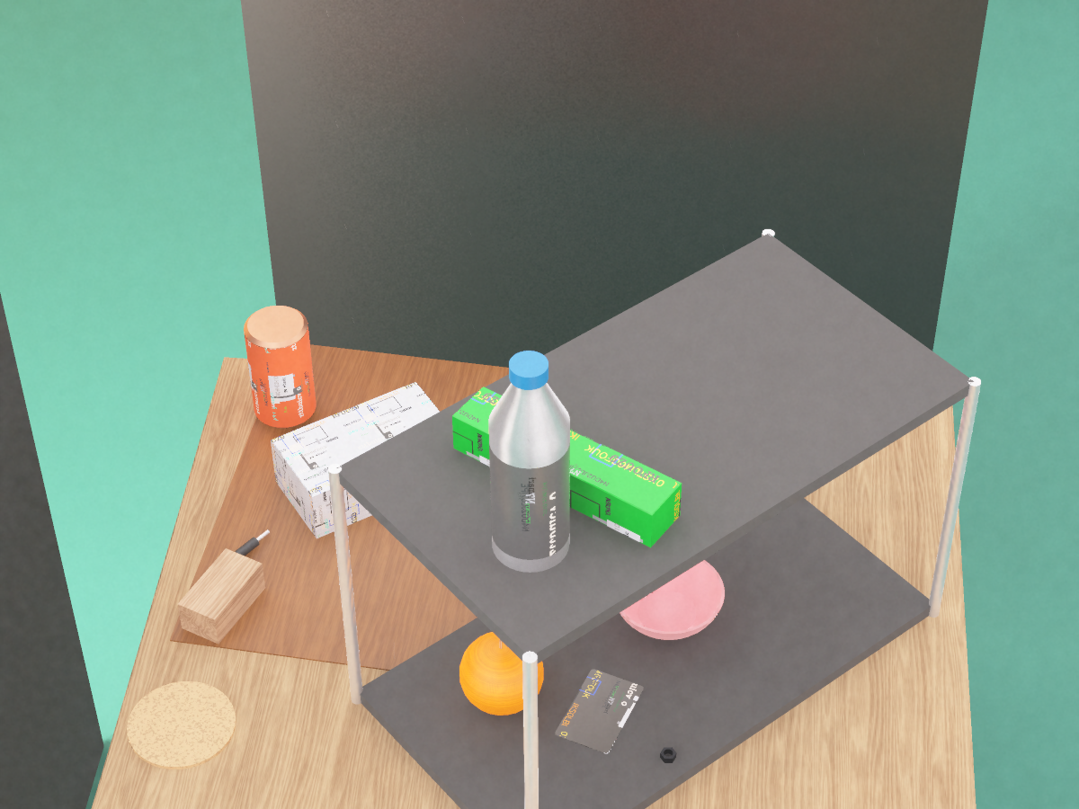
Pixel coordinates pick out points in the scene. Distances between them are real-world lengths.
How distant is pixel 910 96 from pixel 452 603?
78.5cm

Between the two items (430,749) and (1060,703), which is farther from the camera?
(1060,703)

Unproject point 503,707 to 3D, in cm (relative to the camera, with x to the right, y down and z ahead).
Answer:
(-3.2, 27.6, 201.0)

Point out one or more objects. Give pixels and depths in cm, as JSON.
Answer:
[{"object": "can", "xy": [280, 366], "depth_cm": 227.4}, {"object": "nut", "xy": [668, 751], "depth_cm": 201.1}]

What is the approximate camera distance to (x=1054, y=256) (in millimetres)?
3686

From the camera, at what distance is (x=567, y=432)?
1699mm

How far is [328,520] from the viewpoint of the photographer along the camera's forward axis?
221.7cm

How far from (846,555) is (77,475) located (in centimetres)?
151.5

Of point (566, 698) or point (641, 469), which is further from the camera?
point (566, 698)

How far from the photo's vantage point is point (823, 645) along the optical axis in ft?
6.905

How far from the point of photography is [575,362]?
77.13 inches

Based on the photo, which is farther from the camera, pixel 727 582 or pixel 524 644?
pixel 727 582

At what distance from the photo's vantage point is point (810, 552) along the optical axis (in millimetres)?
2192

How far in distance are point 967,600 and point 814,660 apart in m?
1.103

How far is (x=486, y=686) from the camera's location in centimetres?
200.1

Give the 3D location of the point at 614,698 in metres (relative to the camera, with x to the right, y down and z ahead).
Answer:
(0.070, 0.274, 2.058)

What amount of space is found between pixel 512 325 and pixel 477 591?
1007 millimetres

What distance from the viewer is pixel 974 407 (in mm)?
1953
